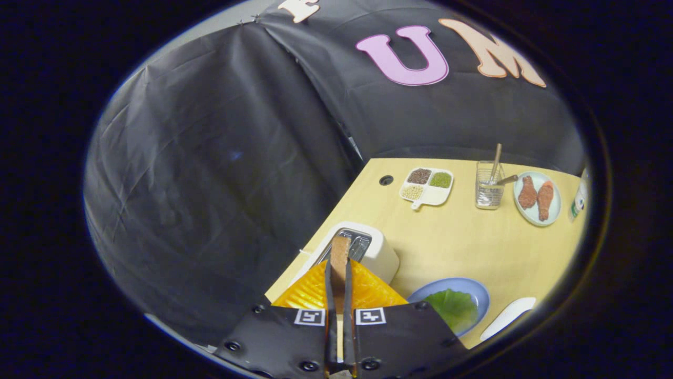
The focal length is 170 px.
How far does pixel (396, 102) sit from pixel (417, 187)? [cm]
38.8
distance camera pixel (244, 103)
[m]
0.532
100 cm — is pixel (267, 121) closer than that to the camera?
Yes
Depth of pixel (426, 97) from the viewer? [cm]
45.8
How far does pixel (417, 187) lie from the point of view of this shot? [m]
0.494
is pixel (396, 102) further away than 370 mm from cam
Yes
